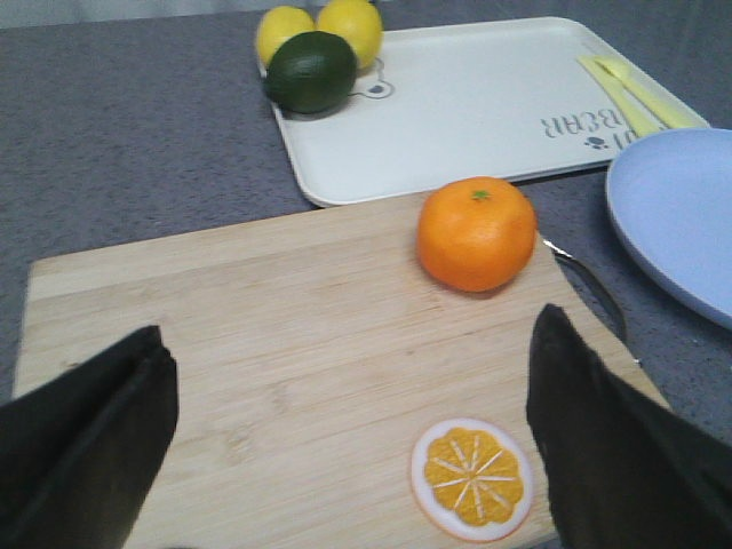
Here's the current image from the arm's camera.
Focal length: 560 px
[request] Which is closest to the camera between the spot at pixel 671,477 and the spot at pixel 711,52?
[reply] That would be the spot at pixel 671,477.
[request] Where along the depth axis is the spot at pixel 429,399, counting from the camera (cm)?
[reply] 30.0 cm from the camera.
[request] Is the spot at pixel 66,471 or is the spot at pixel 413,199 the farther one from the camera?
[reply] I'd go with the spot at pixel 413,199.
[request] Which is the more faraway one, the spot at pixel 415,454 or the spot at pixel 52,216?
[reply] The spot at pixel 52,216 sits farther back.
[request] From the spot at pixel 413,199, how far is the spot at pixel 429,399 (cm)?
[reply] Roughly 16.4 cm in a straight line.
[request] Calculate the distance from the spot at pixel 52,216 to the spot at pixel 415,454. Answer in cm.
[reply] Just about 30.4 cm.
